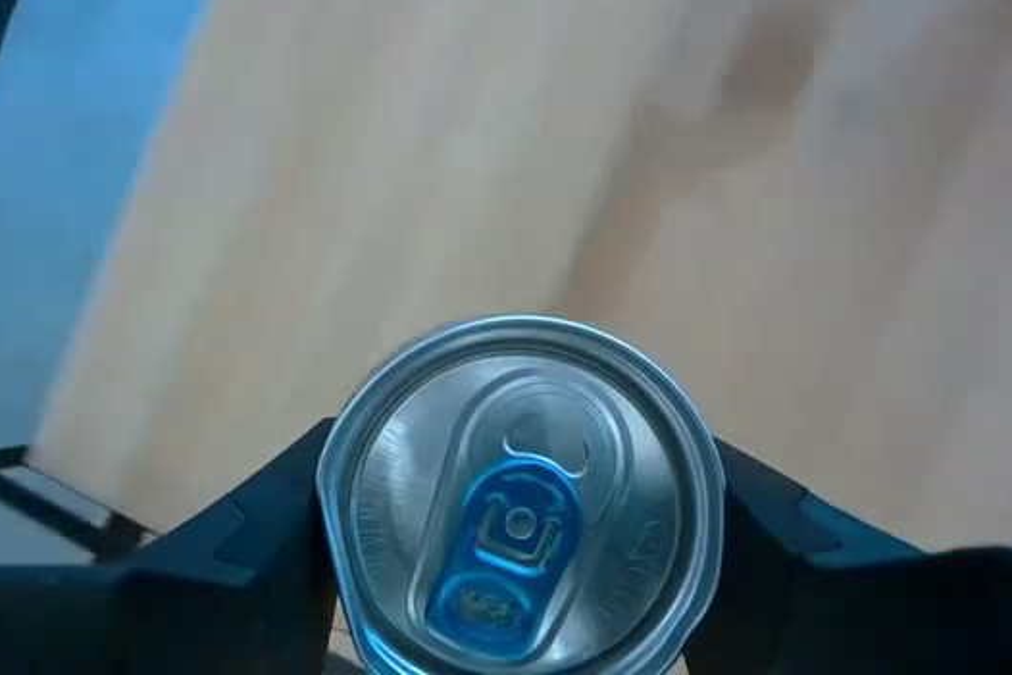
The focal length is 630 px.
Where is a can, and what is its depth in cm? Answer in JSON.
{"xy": [518, 475], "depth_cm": 7.3}
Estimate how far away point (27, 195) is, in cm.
141.1
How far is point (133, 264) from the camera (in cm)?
28.0
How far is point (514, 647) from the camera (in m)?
0.071
